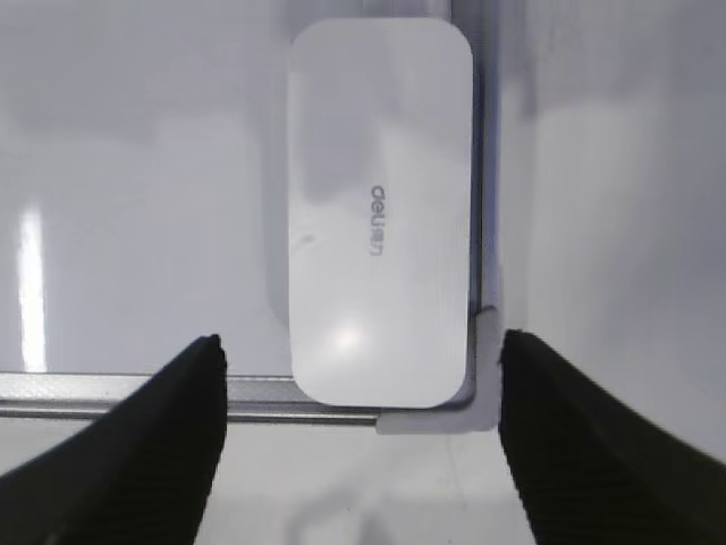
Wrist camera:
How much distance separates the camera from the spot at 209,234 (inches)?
8.9 in
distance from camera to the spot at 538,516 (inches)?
4.0 in
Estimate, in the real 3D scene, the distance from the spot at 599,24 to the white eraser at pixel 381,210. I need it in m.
0.115 m
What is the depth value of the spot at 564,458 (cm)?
8.9 cm
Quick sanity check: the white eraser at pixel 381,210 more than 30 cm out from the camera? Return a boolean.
false
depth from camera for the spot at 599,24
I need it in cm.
21.6 cm
